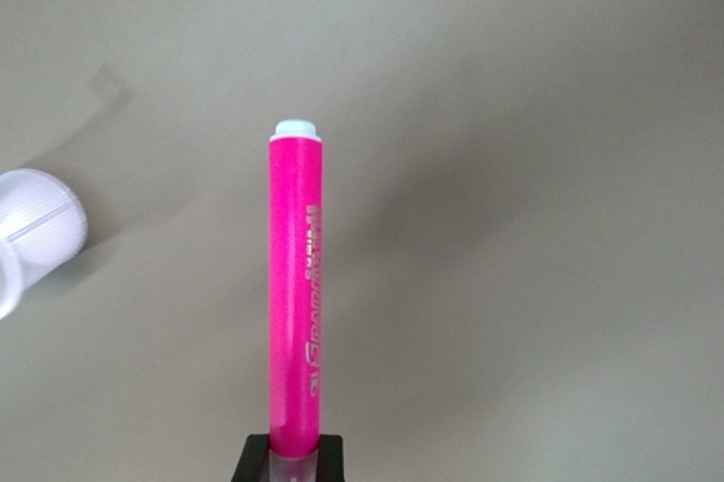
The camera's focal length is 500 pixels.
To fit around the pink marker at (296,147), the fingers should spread 0.6 in.
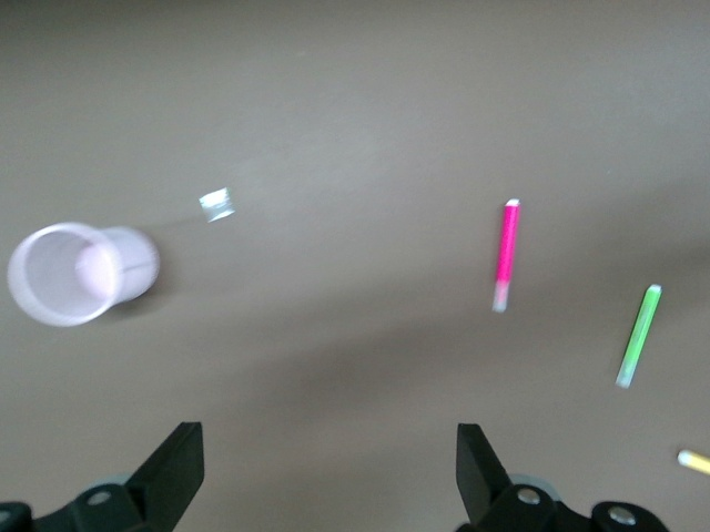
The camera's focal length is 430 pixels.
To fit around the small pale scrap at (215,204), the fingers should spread 1.3 in.
